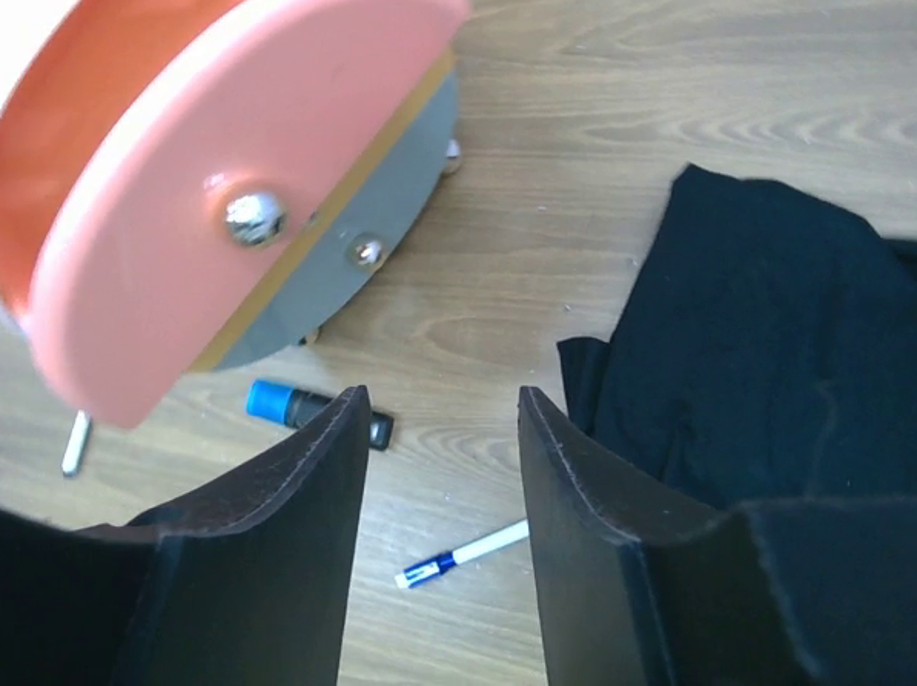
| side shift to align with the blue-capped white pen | 0.016 m left. |
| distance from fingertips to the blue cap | 0.293 m. |
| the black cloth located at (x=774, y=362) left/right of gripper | Right. |
